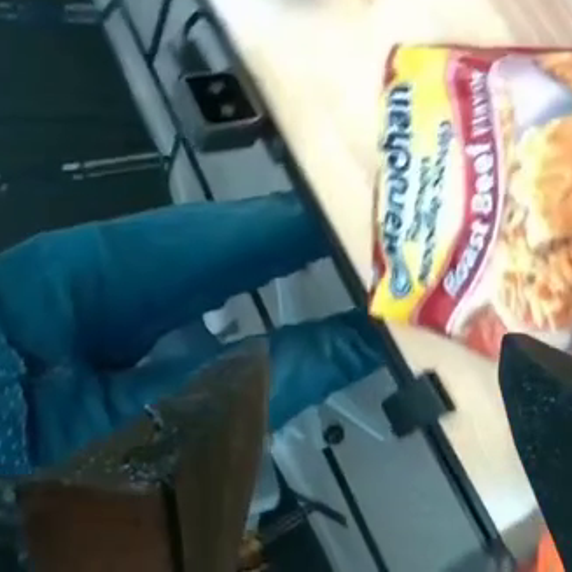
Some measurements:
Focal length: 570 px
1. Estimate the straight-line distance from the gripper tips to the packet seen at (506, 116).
12.2 cm
